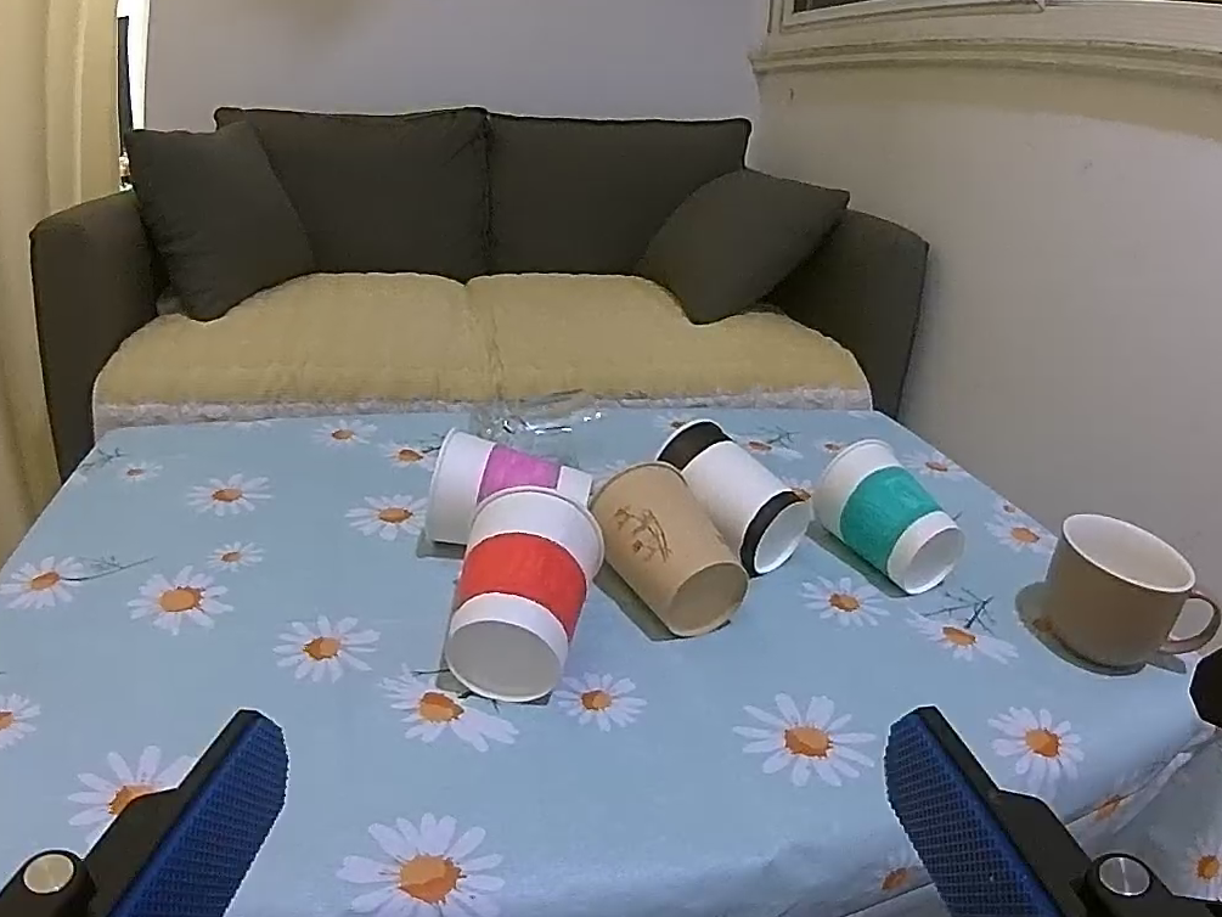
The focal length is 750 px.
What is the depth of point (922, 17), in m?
0.952
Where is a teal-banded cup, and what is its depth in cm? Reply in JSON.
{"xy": [874, 504], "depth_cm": 45.8}
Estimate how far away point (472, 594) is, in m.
0.339
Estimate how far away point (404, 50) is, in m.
1.322
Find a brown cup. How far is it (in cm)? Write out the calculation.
Pixel: (658, 532)
Edge pixels: (615, 475), (717, 626)
Apparent span = sqrt((717 - 615)**2 + (626 - 475)**2) = 182 px
Physical span ~ 10.3 cm
Depth = focal length * physical span / apparent span = 750 * 10.3 / 182 = 42.4 cm
